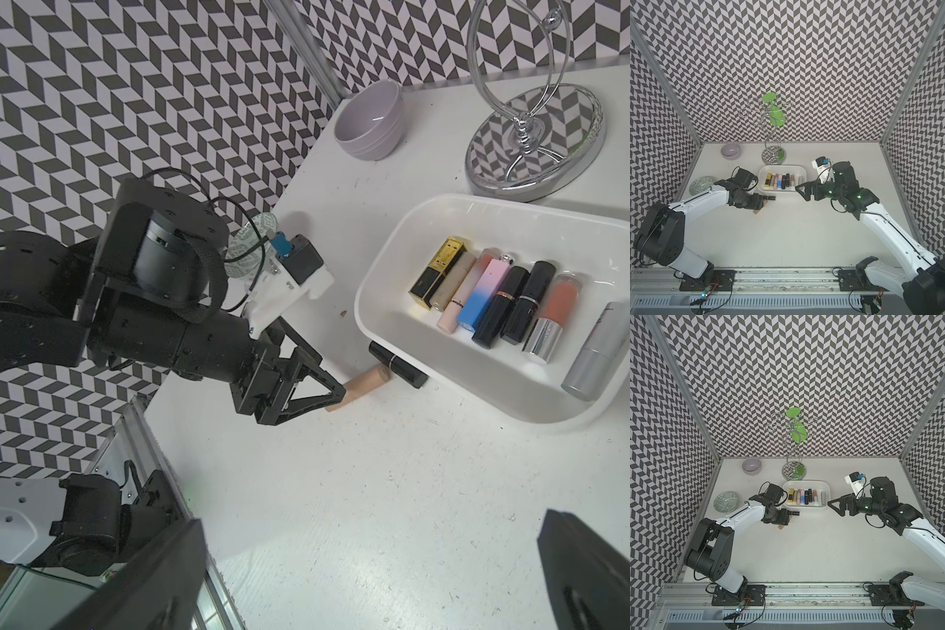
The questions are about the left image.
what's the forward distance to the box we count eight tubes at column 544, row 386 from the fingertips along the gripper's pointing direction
approx. 189 millimeters
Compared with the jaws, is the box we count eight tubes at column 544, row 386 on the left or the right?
right
